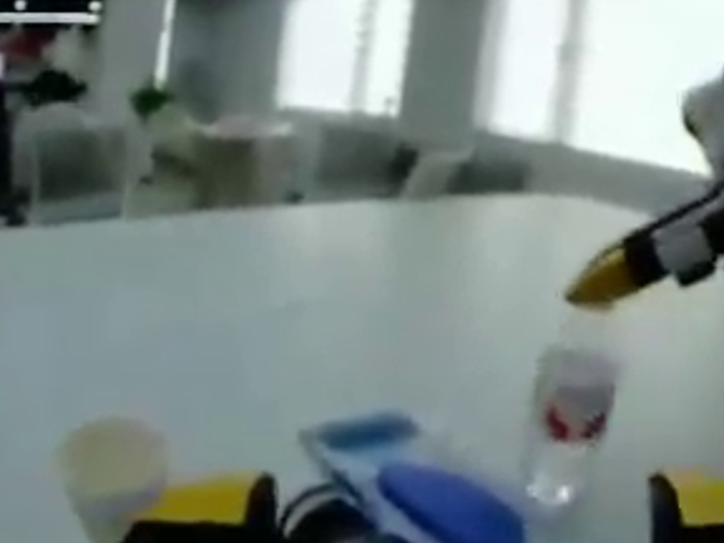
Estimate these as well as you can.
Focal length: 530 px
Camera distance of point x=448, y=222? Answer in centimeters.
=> 132.0 cm
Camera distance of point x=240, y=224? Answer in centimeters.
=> 113.0 cm
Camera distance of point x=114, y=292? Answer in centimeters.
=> 69.5 cm
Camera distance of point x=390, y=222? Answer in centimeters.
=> 126.1 cm
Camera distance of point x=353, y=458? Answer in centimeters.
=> 35.2 cm
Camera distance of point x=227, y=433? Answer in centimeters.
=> 42.9 cm
